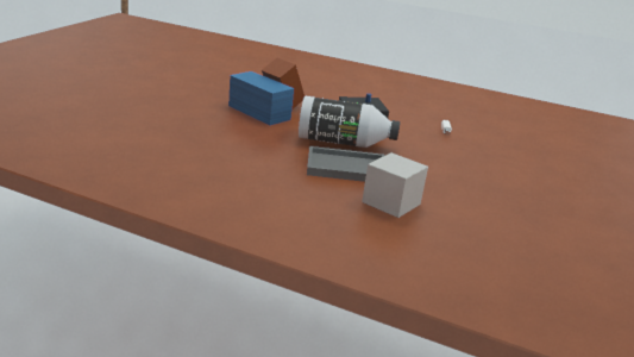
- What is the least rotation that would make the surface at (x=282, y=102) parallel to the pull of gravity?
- 0°.
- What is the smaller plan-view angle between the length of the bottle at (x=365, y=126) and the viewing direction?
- 85°.
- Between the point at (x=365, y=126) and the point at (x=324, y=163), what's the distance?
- 9 centimetres.
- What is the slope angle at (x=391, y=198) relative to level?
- 90°.
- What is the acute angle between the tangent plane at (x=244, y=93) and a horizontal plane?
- 90°.
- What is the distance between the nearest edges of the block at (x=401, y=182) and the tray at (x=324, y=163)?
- 2 centimetres.
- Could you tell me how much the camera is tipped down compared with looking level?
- 25°.
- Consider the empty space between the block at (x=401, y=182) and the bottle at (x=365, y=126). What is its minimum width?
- 12 centimetres.
